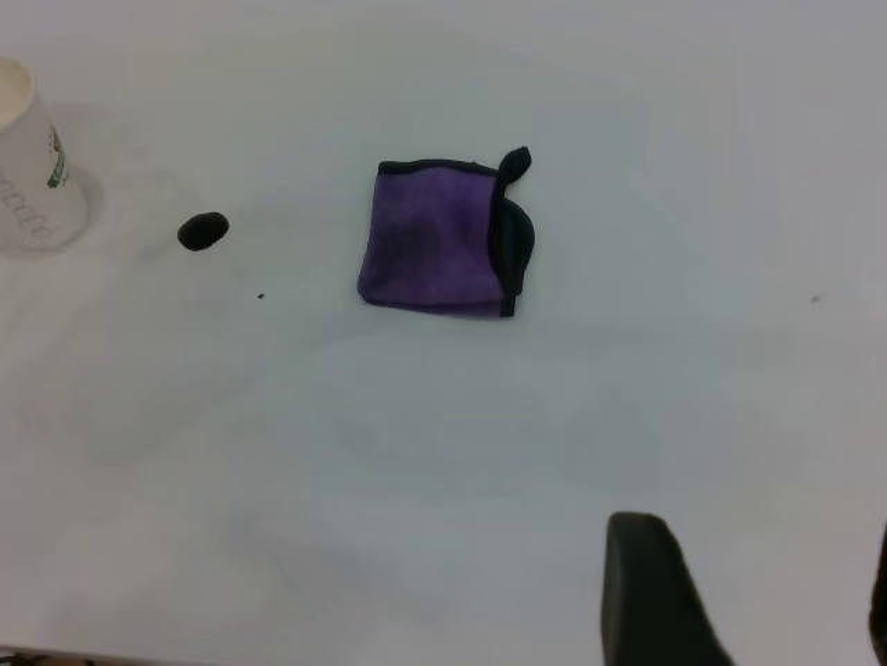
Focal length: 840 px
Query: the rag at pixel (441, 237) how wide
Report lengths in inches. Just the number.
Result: 4.6
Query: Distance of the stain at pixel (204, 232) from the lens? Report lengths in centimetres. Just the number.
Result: 61.4
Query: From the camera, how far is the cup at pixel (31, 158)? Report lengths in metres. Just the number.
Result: 0.552
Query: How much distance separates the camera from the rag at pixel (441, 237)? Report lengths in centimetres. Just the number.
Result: 58.4
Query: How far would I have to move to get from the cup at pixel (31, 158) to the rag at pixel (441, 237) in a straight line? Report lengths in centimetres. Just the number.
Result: 27.2
